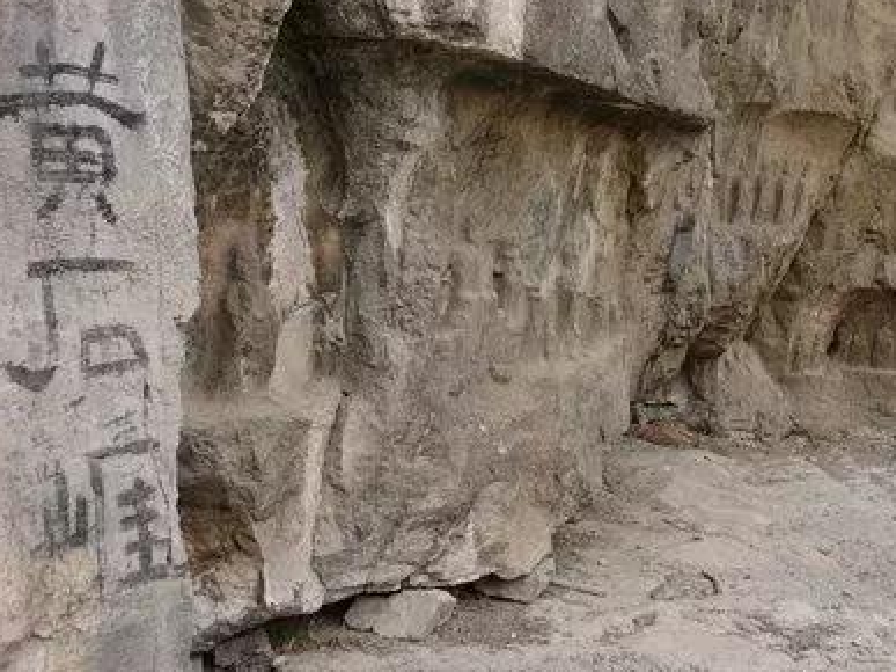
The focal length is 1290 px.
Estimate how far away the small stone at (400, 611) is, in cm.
347.9
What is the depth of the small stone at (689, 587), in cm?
413.1
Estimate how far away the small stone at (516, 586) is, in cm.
386.7
